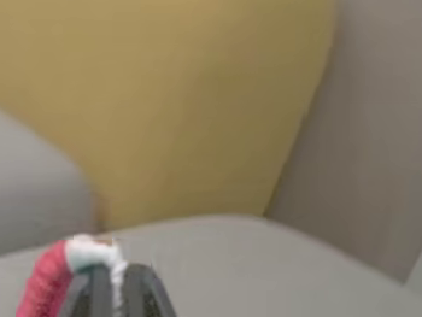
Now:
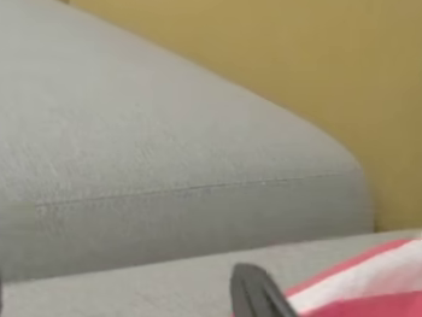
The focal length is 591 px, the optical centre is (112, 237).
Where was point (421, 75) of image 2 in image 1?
[123, 100]
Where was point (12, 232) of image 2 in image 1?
out of view
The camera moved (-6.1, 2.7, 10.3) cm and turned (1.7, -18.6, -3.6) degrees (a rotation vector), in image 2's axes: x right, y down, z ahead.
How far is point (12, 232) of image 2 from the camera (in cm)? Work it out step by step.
Same point in image 1: out of view, so can't triangulate
Depth ≈ 42.1 cm
